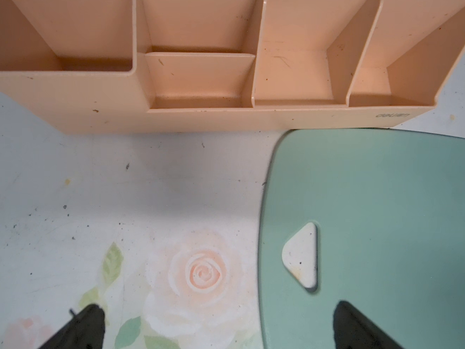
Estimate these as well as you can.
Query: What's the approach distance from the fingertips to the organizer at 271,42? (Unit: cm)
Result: 16.6
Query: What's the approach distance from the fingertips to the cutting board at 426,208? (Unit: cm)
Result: 13.3
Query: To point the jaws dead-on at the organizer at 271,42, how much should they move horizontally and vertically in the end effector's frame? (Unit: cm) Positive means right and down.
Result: 4.4, -8.3
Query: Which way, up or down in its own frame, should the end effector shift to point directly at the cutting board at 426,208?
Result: down
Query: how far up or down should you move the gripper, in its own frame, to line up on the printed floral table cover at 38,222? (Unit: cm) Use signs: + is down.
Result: 4.1
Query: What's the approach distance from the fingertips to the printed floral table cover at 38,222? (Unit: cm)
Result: 9.4
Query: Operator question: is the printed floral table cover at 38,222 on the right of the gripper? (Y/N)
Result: N
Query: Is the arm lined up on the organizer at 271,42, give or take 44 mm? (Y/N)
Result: N
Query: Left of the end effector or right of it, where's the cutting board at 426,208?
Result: right
